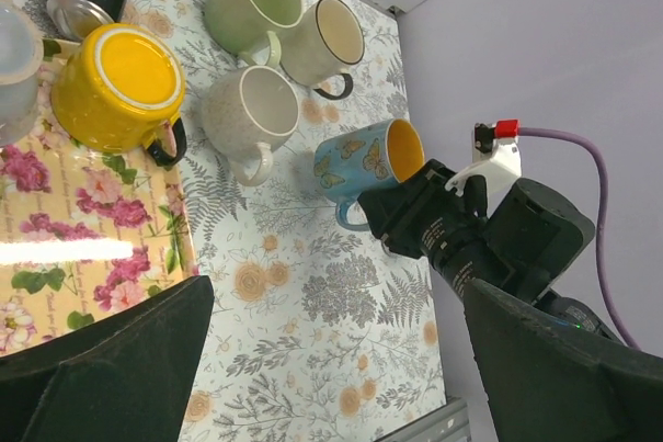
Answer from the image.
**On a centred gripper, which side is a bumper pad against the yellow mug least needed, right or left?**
right

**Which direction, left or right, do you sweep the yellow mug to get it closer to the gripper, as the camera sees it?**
right

